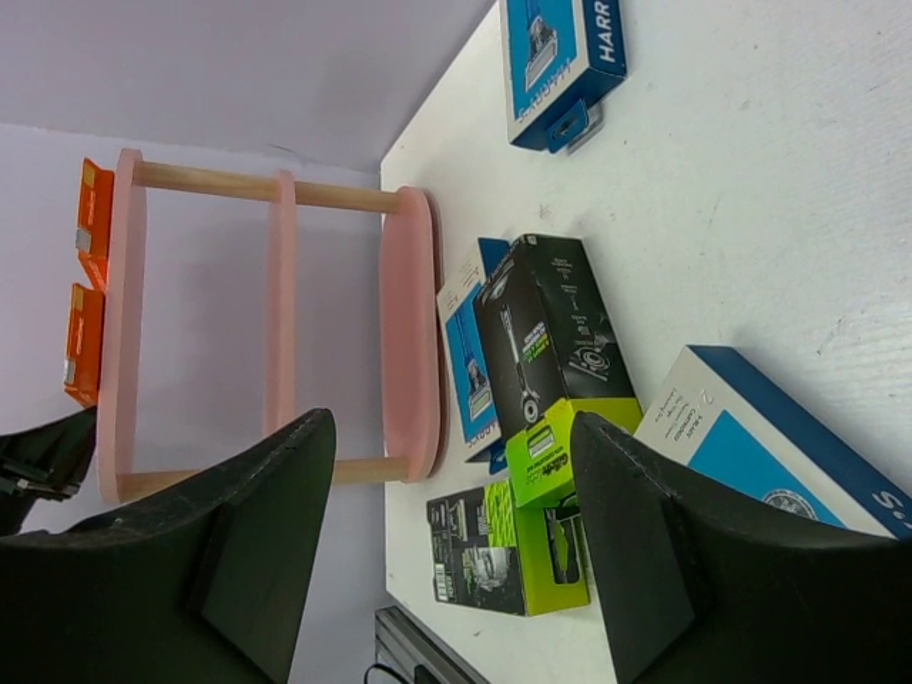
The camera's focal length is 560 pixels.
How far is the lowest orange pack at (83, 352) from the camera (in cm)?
55.5
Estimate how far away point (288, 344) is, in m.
0.608
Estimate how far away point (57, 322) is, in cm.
76.9
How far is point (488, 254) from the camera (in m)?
0.527
